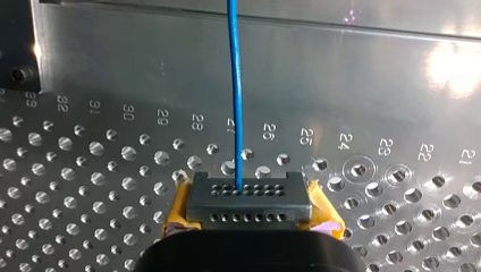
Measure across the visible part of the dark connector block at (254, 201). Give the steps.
Real size ≈ 3.9 cm
Edge pixels: (188, 201), (309, 201)
Size in the image = 309 - 188 = 121 px
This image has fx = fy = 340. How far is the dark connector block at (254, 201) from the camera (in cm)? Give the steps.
Depth = focal length · real size / size in the image = 340 · 3.9 / 121 = 11.0 cm
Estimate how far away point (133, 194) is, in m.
0.21
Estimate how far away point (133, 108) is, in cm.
19.1
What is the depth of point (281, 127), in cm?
18.1
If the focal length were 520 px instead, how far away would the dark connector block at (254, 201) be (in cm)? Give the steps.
Depth = focal length · real size / size in the image = 520 · 3.9 / 121 = 16.8 cm
